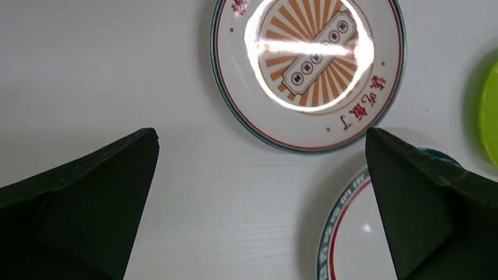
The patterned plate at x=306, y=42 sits 16.8 cm from the gripper's fingertips.
